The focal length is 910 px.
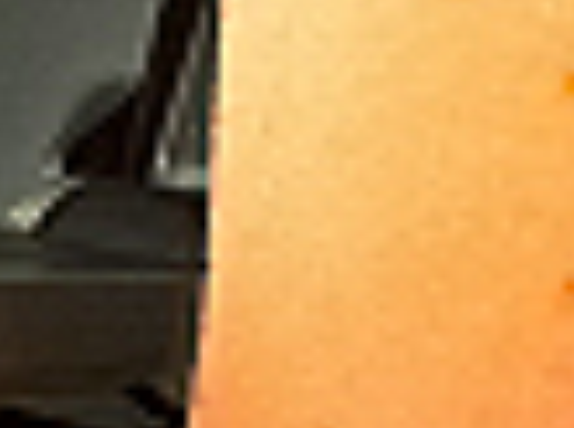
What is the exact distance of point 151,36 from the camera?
1.682 ft

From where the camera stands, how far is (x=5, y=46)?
55.3 centimetres

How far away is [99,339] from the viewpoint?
0.23 meters

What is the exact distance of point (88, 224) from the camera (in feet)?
1.33

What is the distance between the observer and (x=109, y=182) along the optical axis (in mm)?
437

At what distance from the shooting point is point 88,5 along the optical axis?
1.748 feet
